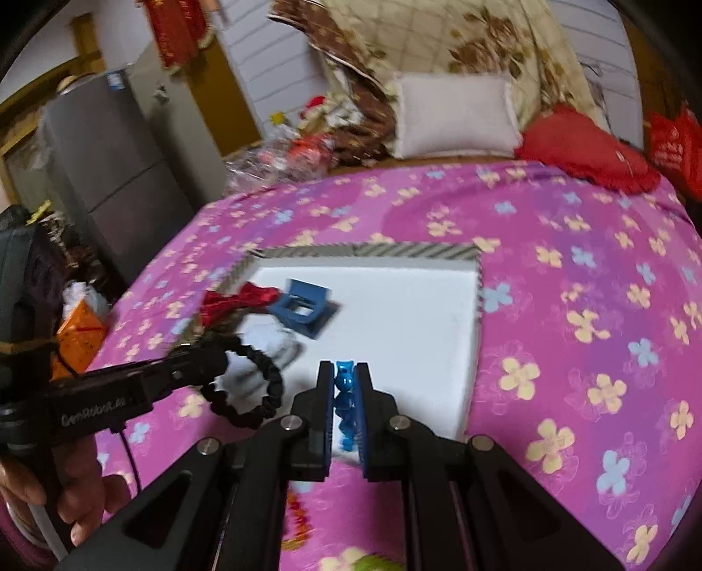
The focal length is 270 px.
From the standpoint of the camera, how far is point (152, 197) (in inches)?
43.49

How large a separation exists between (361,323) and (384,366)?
0.194 feet

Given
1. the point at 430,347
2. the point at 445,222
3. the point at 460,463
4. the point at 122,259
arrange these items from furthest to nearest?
the point at 122,259 → the point at 445,222 → the point at 430,347 → the point at 460,463

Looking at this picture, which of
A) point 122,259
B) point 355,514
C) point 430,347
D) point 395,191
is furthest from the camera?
point 122,259

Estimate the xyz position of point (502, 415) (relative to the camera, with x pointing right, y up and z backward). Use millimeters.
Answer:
(124, -87, -162)

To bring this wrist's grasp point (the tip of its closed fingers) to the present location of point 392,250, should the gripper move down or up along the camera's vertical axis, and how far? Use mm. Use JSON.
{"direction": "up", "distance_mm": 94}

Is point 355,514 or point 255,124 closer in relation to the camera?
point 355,514

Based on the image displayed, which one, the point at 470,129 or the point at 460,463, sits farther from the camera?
the point at 470,129

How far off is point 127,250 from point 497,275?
1469mm

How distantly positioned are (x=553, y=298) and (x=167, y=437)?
0.452m

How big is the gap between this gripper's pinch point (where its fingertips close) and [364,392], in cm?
3.2

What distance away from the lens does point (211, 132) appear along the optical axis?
1173mm

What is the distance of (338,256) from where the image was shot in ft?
1.123

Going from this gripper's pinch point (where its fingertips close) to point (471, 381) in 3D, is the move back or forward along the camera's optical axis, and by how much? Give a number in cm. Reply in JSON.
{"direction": "forward", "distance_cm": 3.7}

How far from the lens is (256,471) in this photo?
55 millimetres

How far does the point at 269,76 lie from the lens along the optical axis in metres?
0.877

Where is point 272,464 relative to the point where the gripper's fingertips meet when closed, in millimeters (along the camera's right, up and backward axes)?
(-18, -6, 71)

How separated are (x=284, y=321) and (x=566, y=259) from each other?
34.7 cm

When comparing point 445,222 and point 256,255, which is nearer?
point 445,222

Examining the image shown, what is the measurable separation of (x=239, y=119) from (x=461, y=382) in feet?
4.787

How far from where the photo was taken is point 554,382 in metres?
0.159

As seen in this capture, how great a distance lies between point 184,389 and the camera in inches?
11.30

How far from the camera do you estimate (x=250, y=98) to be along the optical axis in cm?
98.8

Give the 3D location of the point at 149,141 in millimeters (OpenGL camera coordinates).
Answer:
(-1035, 870, -1004)

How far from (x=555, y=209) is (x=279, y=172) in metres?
0.861

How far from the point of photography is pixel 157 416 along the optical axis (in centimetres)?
26.6

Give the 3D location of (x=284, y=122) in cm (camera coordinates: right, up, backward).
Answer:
(-24.5, 80.8, -100.8)
